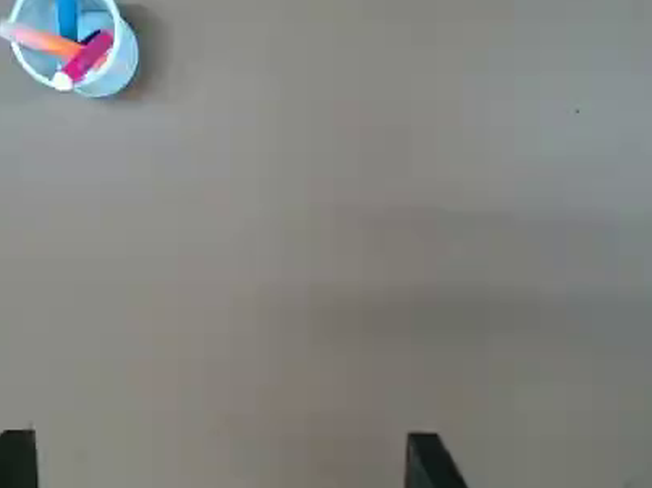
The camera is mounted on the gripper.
At what distance from the camera does the point at column 317, row 86 appear (cm)? Round it. Don't use digits.
sixty centimetres
Are the camera and the point at column 123, row 341 separated by more than 30 centimetres?
yep
What's the depth to the point at column 91, row 12 (cm)? Round it. Don't use digits.
fifty-five centimetres
Report the point-to-point distance between the point at column 397, row 28 and the point at column 91, row 12. In cm, please. Round it. Don't use digits.
twenty-nine centimetres
What's the distance from my viewpoint to the point at column 397, row 28 (cm)? Round it. Don't use digits.
sixty centimetres
How far into the scene is the point at column 89, row 189, counting from the camera (cm)? Round it. Don't use digits.
fifty-nine centimetres
Compute the norm of the vector from the point at column 317, row 86 to the point at column 123, row 341. In cm, please. Round it. Don't use digits.
thirty-two centimetres
